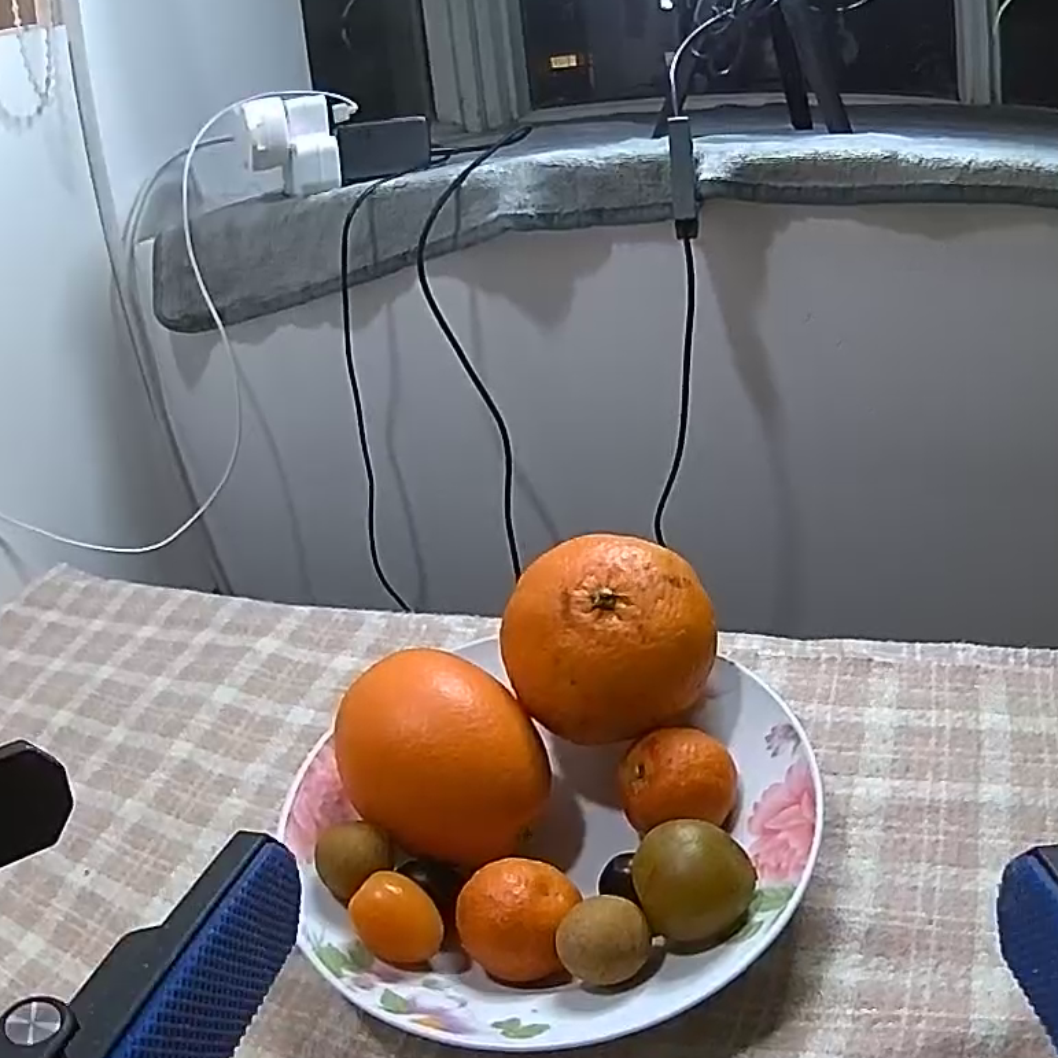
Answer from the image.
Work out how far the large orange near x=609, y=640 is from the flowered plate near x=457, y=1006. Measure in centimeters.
Roughly 11.9 cm.

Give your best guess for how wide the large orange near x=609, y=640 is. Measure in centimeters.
I'd estimate 6.9 cm.

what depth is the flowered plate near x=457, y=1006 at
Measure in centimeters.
It's roughly 21.0 cm from the lens.

